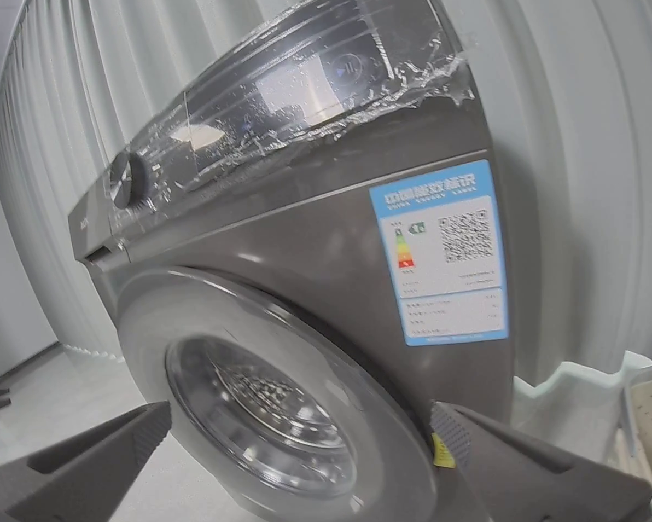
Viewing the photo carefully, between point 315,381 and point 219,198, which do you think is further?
point 315,381

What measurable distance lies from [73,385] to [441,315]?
2.617m

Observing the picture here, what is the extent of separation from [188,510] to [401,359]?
0.902 m

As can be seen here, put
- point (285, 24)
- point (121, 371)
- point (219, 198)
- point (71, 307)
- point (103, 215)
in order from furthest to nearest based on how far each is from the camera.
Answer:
point (71, 307), point (121, 371), point (103, 215), point (219, 198), point (285, 24)

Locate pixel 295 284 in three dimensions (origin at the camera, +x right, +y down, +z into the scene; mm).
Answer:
(-23, 18, 214)

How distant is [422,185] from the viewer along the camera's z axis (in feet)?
0.496

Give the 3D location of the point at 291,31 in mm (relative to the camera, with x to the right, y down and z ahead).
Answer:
(-18, -140, 143)

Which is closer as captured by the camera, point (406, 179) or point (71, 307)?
point (406, 179)

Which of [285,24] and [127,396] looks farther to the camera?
[127,396]

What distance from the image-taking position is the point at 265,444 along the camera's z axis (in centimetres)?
44.8

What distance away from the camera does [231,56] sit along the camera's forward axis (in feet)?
0.545

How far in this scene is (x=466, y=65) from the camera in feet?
0.378

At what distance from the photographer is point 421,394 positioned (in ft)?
0.679

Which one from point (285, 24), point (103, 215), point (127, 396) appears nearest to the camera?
point (285, 24)

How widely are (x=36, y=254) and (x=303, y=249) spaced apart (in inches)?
133.86

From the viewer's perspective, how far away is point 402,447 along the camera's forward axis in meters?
0.239

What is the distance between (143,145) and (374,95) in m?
0.224

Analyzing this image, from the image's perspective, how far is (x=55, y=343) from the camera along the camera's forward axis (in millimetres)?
2715

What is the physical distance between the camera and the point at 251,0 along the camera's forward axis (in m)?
0.618

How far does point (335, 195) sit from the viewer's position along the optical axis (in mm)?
172

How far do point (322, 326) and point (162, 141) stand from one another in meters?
0.210

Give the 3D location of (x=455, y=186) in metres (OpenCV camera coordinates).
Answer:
(0.070, -0.039, 0.145)

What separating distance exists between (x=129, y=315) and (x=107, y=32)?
127.6 centimetres
